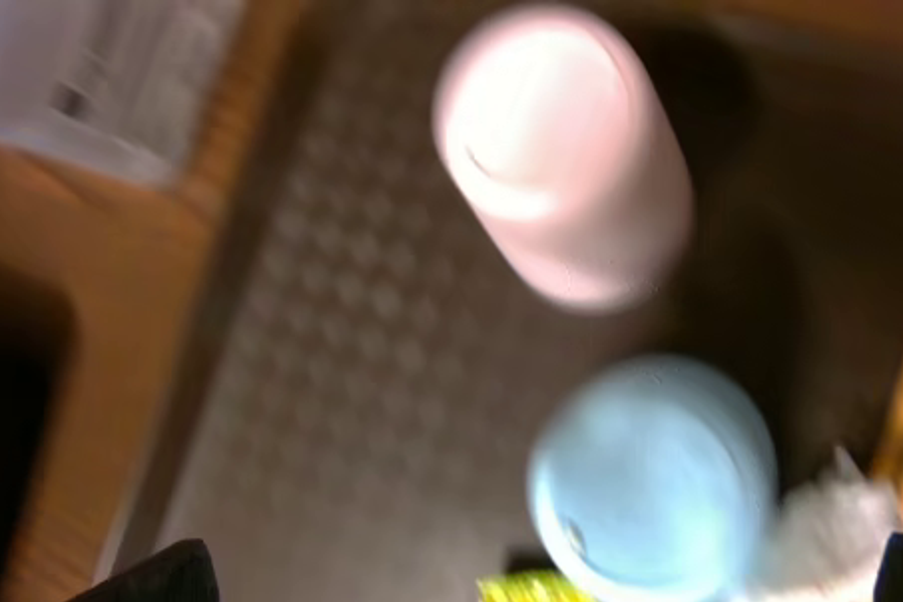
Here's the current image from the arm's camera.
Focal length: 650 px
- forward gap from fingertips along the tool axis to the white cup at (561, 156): 9.9 centimetres.
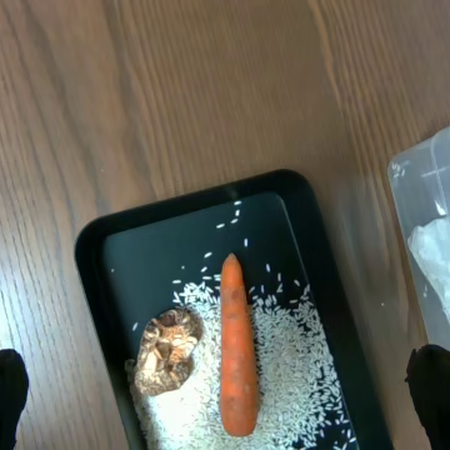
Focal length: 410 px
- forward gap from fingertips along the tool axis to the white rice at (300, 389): 17.4 centimetres.
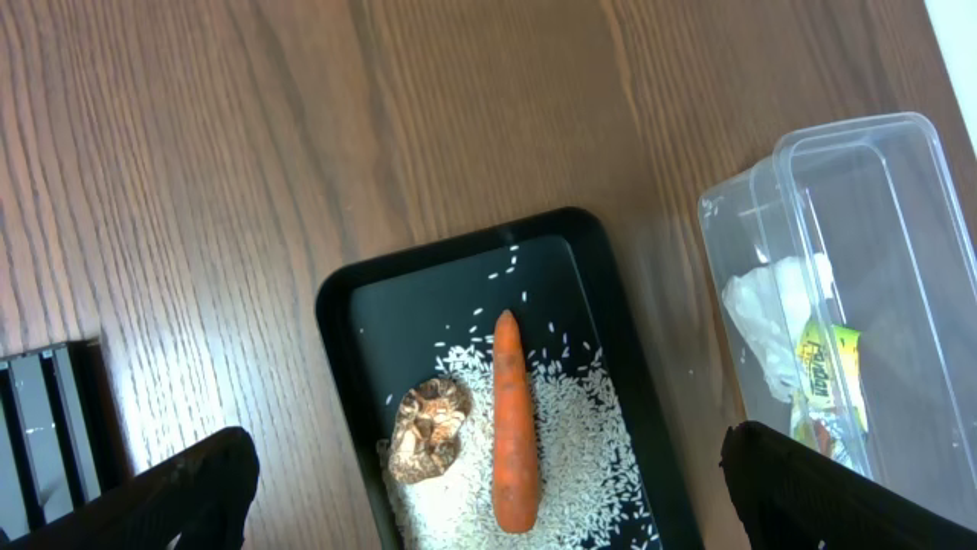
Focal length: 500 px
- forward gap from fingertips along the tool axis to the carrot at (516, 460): 15.3 centimetres.
